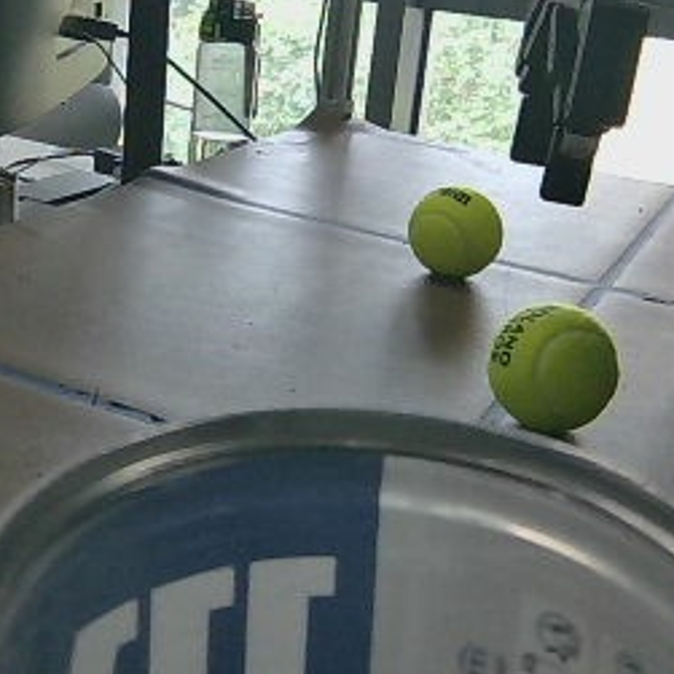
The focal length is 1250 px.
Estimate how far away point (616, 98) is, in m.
0.576
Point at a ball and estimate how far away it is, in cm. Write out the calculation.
Location: (557, 358)
Edge pixels: (508, 321), (599, 412)
Size in pixels = sqrt((599 - 508)**2 + (412 - 321)**2) = 129 px
True size ~ 6.4 cm
Depth = focal length * true size / size in pixels = 1250 * 6.4 / 129 = 62.0 cm
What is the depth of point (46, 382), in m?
0.662
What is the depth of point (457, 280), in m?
0.899
